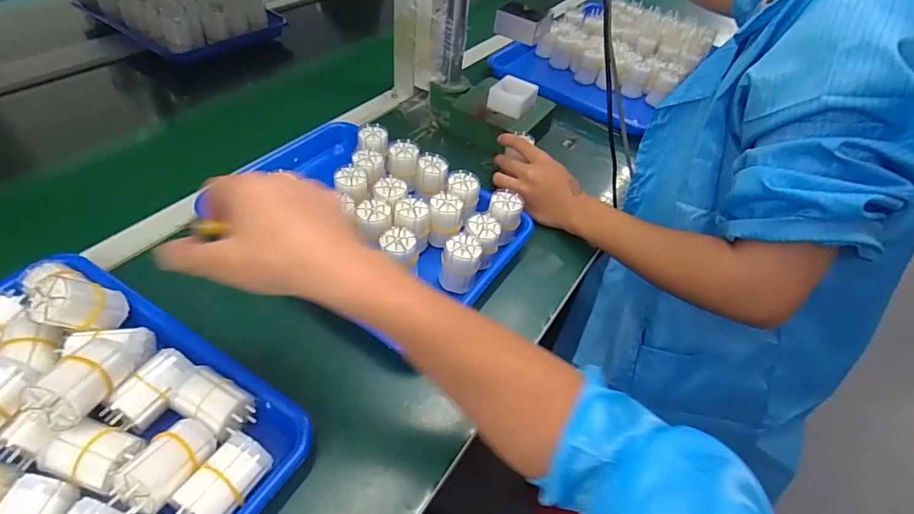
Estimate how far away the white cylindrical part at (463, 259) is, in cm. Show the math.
Opposite edges: (468, 234), (449, 292)
True size ≈ 6.4 cm
Size in the image = √((468 − 449)² + (292 − 234)²) = 61 px
Focal length ≈ 460 px
Distance from the camera = focal length × true size / size in the image = 460 × 6.4 / 61 = 48.3 cm
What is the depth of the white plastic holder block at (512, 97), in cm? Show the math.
Opposite edges: (489, 89), (533, 105)
True size ≈ 7.2 cm
Size in the image = √((533 − 489)² + (105 − 89)²) = 47 px
Distance from the camera = focal length × true size / size in the image = 460 × 7.2 / 47 = 70.5 cm
